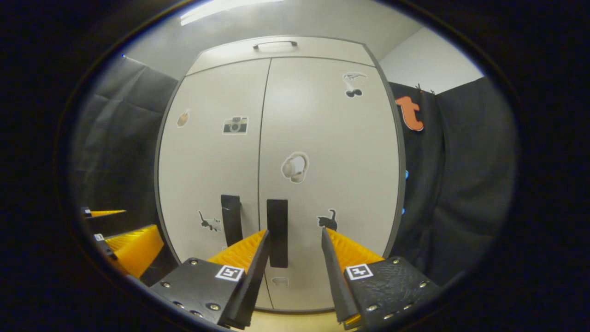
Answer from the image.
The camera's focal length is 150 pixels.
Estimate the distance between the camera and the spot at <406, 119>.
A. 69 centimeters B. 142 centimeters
A. 69 centimeters
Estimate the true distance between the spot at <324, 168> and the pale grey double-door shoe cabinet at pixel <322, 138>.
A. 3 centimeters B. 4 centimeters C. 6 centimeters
C. 6 centimeters
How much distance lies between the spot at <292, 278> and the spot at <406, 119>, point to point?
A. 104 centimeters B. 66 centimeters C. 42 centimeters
A. 104 centimeters
